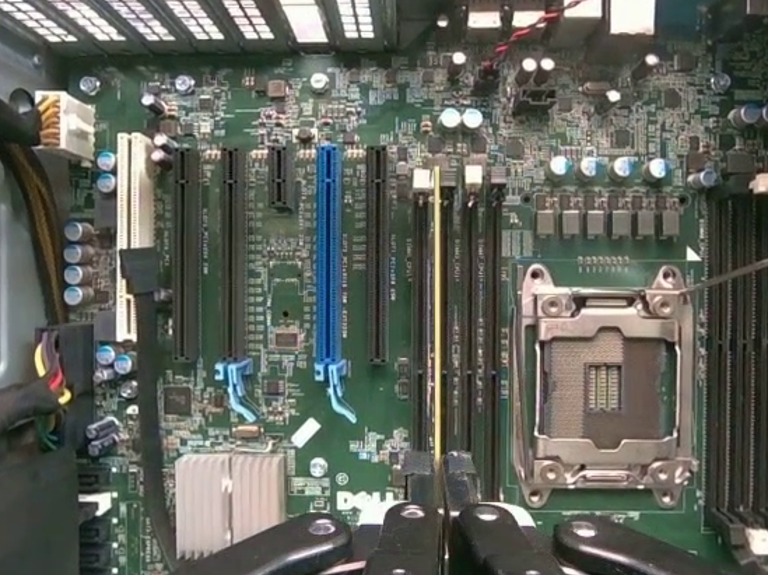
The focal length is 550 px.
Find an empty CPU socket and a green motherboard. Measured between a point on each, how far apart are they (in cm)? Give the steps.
Empty CPU socket: at (603, 378), depth ≈ 23.3 cm
Green motherboard: at (276, 349), depth ≈ 23.8 cm
Difference in the image plane ≈ 14.0 cm
Depth difference = 23.8 − 23.3 = 0.5 cm
Straight-line distance = √(difference in the image plane² + depth difference²) = √(14.0² + 0.5²) = 14.0 cm
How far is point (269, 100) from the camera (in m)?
0.238
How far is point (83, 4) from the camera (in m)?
0.195
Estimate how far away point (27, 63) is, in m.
0.225
